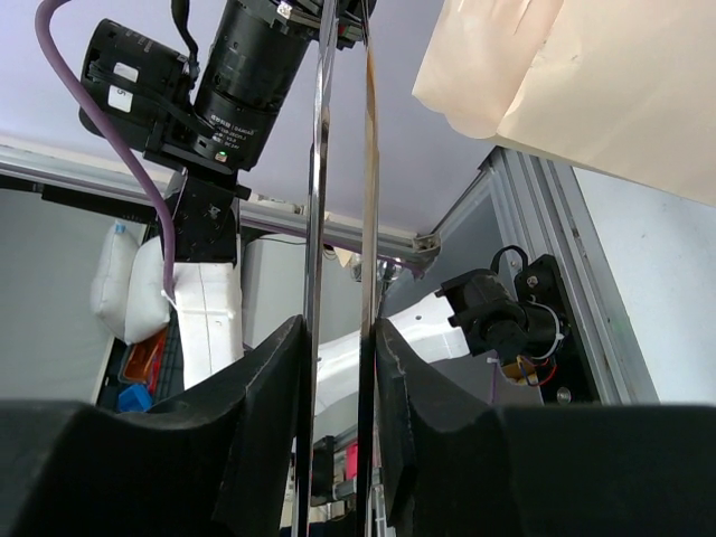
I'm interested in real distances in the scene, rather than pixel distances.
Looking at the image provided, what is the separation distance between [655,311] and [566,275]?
123 mm

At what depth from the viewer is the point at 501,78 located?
0.251 metres

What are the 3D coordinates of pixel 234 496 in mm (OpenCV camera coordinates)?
(-19, 34, 67)

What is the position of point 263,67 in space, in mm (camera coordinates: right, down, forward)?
(-62, -135, 283)

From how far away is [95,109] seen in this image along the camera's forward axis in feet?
0.858

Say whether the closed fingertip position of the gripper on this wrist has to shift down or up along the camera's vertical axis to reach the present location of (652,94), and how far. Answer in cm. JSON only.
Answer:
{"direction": "up", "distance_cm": 9.1}

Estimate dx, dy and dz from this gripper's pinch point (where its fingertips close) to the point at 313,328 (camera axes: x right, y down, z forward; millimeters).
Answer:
(-7, 0, -16)

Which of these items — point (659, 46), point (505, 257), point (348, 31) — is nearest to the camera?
point (659, 46)

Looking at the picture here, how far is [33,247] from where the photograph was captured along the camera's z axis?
99.30 inches

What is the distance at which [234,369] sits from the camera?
95 millimetres

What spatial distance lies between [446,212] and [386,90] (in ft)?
0.957

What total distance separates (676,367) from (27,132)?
2.864 feet

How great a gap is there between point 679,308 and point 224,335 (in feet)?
1.385

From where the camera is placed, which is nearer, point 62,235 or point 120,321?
point 120,321

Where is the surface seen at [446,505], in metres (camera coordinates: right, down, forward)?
(0.010, 0.027, 0.051)

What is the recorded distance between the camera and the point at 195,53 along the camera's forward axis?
0.302 meters

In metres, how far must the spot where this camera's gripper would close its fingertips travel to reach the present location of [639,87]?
0.154

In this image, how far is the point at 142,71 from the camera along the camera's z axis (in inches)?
11.01

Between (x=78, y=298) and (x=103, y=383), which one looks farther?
(x=78, y=298)

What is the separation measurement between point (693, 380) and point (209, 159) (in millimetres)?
439

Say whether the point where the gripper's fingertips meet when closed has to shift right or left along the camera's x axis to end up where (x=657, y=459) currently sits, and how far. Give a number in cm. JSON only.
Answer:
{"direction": "right", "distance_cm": 2.8}

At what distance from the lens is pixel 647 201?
0.447 metres

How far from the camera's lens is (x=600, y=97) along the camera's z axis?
17.7cm

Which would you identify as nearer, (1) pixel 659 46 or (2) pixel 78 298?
(1) pixel 659 46

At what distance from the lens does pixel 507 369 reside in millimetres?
592

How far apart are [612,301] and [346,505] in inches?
31.47

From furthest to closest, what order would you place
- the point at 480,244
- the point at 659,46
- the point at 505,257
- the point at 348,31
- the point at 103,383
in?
the point at 103,383 > the point at 480,244 > the point at 505,257 > the point at 348,31 > the point at 659,46
